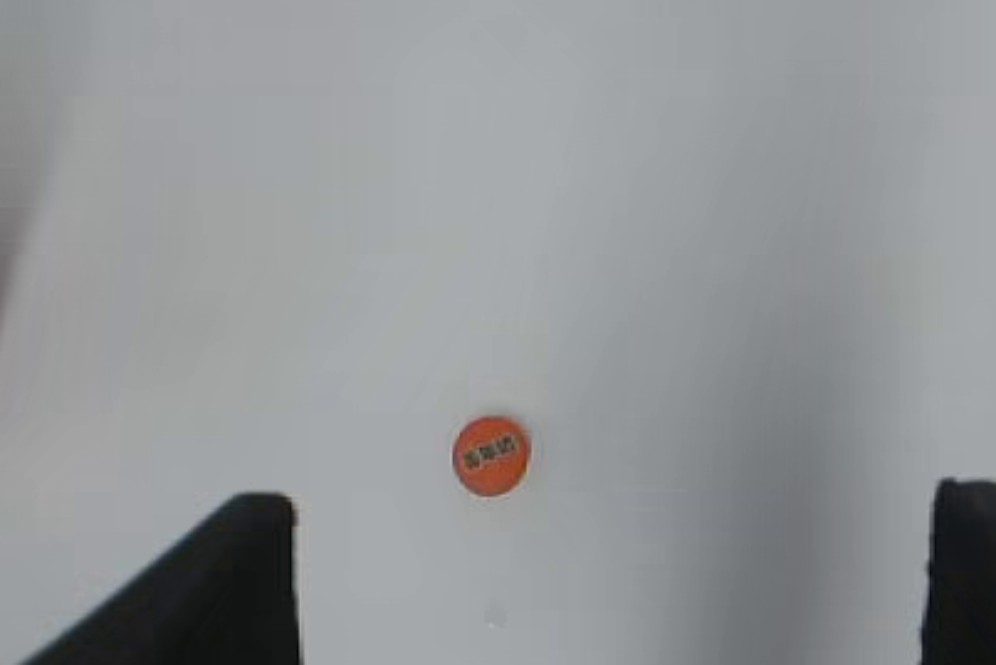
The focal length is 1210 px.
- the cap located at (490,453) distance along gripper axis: 303 mm
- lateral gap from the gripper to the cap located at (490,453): Left by 45 mm
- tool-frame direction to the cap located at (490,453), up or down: Down
